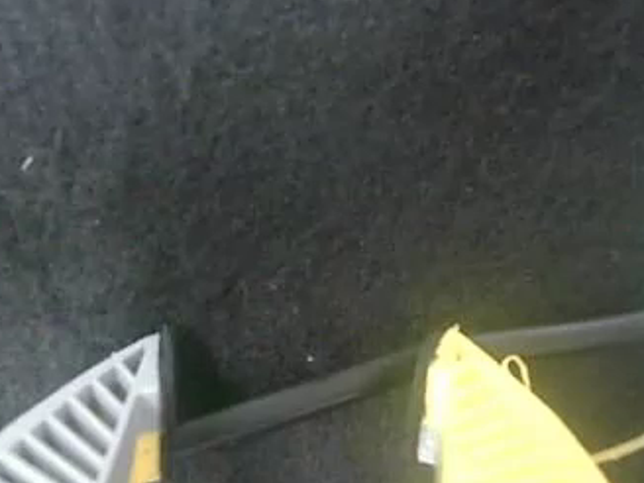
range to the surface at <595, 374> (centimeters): 14.9
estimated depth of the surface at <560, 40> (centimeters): 13.8
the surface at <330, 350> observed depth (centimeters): 14.5
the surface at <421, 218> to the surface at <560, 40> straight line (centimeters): 3.4
